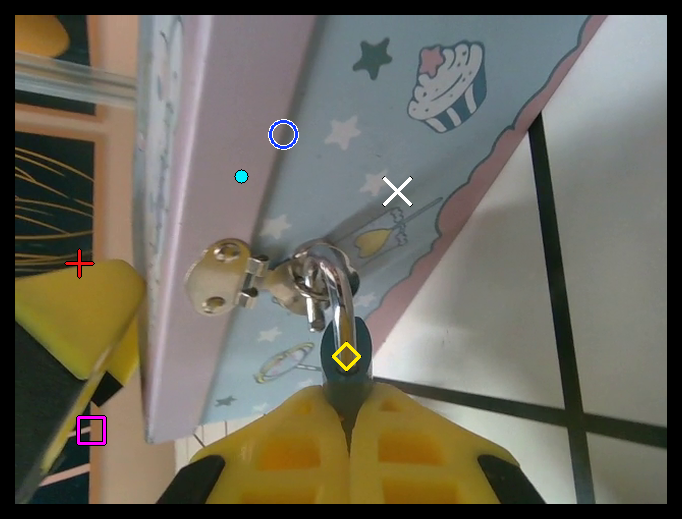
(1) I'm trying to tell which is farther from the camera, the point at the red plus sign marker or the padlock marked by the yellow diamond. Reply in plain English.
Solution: My answer is the point at the red plus sign marker.
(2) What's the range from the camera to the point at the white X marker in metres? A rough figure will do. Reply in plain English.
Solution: Estimated at 0.09 m.
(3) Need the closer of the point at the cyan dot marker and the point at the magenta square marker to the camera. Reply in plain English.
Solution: Closer: the point at the cyan dot marker
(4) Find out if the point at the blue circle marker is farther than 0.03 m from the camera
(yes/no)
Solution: Yes.
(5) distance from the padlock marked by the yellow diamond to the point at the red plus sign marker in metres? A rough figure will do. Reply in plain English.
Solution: roughly 0.68 m
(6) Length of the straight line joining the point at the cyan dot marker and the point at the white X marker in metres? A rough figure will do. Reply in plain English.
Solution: They're about 0.03 m apart.
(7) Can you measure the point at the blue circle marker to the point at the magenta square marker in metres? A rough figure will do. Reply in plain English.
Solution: Roughly 0.70 m in a straight line.
